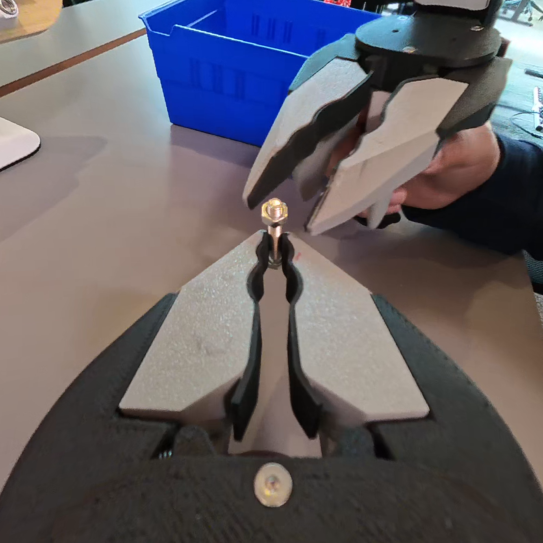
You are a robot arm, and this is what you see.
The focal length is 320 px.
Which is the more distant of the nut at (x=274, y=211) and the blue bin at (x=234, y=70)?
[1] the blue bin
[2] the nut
[1]
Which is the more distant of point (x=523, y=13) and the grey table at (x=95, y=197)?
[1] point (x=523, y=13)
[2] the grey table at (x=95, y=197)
[1]
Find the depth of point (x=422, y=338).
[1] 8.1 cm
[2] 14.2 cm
[1]
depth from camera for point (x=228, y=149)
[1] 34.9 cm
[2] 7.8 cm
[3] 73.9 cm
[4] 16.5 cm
[1]
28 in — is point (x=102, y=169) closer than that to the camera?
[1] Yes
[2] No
[1]
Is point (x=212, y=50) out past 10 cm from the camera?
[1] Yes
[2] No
[1]
